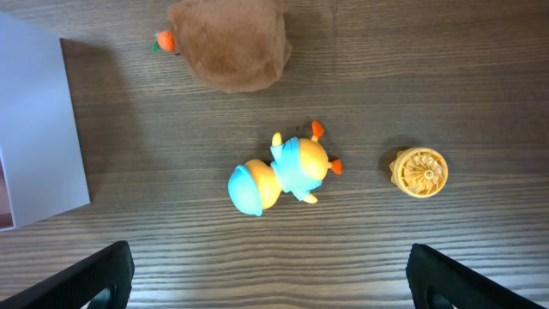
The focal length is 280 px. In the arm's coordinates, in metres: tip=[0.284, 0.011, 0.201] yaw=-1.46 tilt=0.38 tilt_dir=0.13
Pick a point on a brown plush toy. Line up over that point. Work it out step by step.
Brown plush toy: at (233, 45)
Going straight down, the gripper lands at: (274, 180)
Gap right in the picture ≈ -0.032 m
Gap up in the picture ≈ 0.112 m
Picture right, in the arm's axes = (cos(yaw), sin(yaw)) = (cos(-1.46), sin(-1.46)) = (0.111, -0.994)
Picture up, in the arm's axes = (-sin(yaw), cos(yaw)) = (0.994, 0.111)
Move = gap right × picture right + gap up × picture up = -0.032 × (0.111, -0.994) + 0.112 × (0.994, 0.111) = (0.108, 0.044) m
Goal = tip + move = (0.284, 0.011) + (0.108, 0.044) = (0.392, 0.055) m
Distance to move = √(0.108² + 0.044²) = 0.117 m
Lined up before moving (within 0.02 m)? 0.117 ≥ 0.02, so no
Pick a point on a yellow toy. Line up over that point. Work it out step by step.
Yellow toy: at (418, 166)
Going straight down, the gripper lands at: (274, 180)
Gap right in the picture ≈ 0.144 m
Gap up in the picture ≈ 0.013 m
Picture right, in the arm's axes = (cos(yaw), sin(yaw)) = (cos(-1.46), sin(-1.46)) = (0.111, -0.994)
Picture up, in the arm's axes = (-sin(yaw), cos(yaw)) = (0.994, 0.111)
Move = gap right × picture right + gap up × picture up = 0.144 × (0.111, -0.994) + 0.013 × (0.994, 0.111) = (0.029, -0.142) m
Goal = tip + move = (0.284, 0.011) + (0.029, -0.142) = (0.313, -0.131) m
Distance to move = √(0.029² + (-0.142)²) = 0.145 m
Lined up before moving (within 0.02 m)? 0.145 ≥ 0.02, so no
